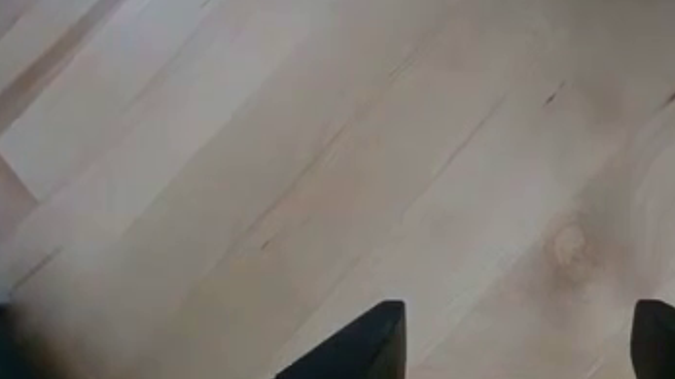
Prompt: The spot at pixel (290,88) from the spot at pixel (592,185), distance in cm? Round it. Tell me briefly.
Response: The distance is about 14 cm.

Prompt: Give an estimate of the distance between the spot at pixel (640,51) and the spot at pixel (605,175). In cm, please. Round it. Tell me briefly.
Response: Estimated: 5 cm.

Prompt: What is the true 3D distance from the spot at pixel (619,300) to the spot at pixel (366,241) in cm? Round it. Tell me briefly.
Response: The distance is about 10 cm.

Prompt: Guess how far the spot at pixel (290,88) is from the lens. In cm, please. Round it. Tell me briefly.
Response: It's about 29 cm away.

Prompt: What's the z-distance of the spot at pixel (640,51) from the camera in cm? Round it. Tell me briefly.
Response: 23 cm, roughly.

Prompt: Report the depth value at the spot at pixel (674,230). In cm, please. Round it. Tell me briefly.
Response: Roughly 21 cm from the viewpoint.

